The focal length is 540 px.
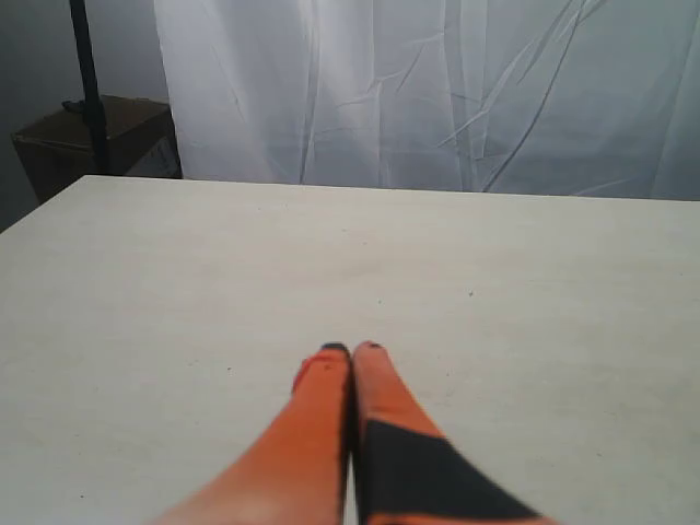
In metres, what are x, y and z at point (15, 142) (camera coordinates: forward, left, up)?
(0.836, 0.511, 0.147)

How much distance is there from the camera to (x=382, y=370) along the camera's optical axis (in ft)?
0.338

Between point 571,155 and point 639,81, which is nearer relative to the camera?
point 639,81

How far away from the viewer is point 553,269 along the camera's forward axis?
0.518m

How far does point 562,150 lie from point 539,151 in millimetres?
31

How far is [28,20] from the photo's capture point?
0.842m

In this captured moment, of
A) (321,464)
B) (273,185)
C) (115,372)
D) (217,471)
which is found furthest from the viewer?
(273,185)

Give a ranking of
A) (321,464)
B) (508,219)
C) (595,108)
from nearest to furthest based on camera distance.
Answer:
(321,464)
(508,219)
(595,108)

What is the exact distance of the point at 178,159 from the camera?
0.811 m

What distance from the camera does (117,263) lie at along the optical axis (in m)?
0.518

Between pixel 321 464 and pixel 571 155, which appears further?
pixel 571 155

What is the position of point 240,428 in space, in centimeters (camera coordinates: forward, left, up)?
(34.5, 6.9, -12.1)

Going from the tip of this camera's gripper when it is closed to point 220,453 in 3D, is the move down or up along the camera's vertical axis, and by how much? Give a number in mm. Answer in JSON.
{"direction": "down", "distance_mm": 98}

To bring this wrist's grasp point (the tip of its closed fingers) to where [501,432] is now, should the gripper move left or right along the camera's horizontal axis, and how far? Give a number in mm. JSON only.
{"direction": "right", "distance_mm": 96}

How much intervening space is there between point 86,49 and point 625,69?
71.0 centimetres

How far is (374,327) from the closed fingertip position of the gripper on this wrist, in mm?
319

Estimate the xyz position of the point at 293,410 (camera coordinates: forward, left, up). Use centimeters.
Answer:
(8.6, 0.9, -2.7)

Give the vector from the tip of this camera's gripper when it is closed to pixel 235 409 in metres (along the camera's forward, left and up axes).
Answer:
(0.238, 0.076, -0.081)

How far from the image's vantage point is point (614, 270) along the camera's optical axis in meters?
0.517

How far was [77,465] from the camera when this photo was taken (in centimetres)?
32.0

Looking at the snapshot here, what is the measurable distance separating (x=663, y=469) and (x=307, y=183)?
0.593m

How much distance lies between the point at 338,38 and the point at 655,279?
0.477m

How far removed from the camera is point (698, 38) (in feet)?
2.251

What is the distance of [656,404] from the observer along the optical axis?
0.369 m

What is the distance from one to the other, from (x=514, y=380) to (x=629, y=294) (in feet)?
0.559

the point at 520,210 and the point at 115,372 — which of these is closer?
the point at 115,372

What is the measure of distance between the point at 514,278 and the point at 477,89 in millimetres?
339
